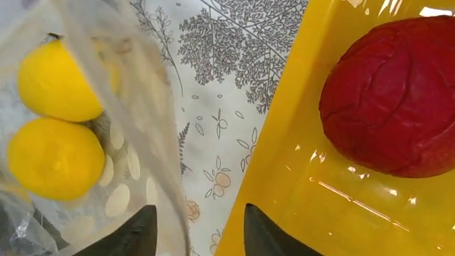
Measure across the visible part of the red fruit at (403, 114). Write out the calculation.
Actual size ~ 6.1 cm
Endpoints: (403, 19), (403, 176)
Size in the image = 176 - 19 = 157 px
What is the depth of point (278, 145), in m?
0.158
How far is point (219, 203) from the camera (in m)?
0.265
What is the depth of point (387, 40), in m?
0.128
